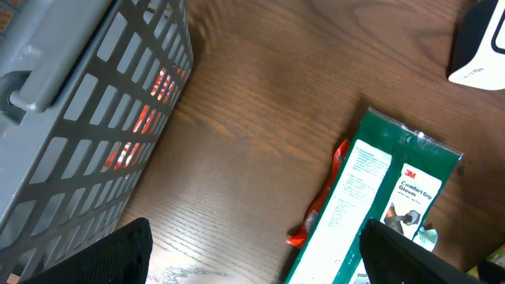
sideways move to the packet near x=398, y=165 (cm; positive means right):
+18.7
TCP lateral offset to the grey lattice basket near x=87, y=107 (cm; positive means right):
-9.3
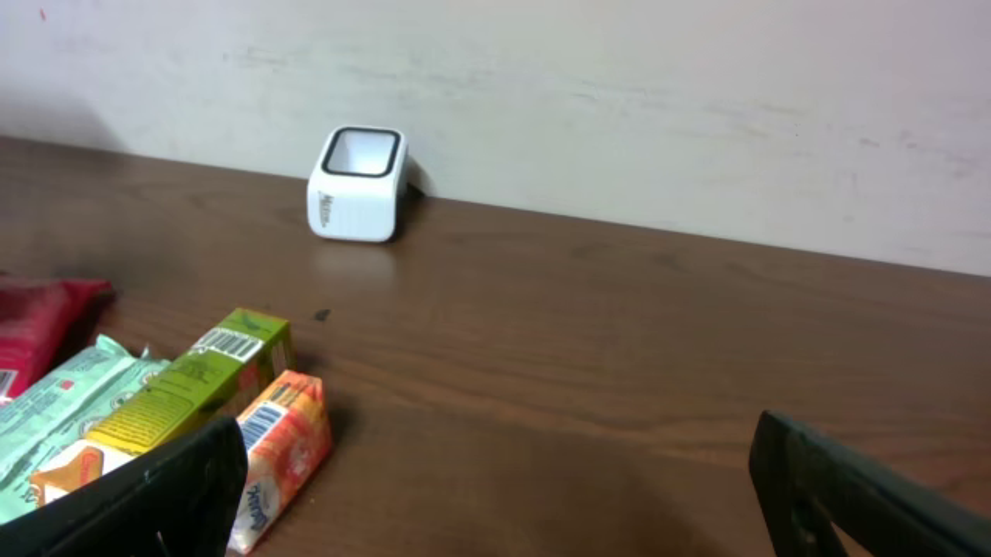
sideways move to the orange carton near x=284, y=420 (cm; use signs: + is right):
-10.0
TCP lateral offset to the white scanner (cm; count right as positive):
-13.2
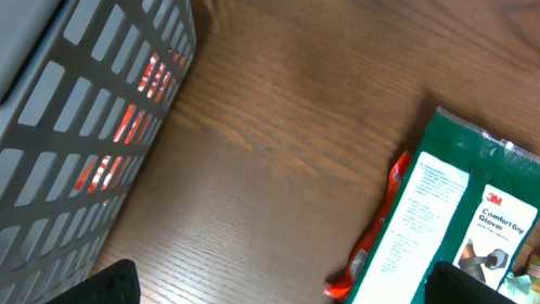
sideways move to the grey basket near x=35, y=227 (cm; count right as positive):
-12.3
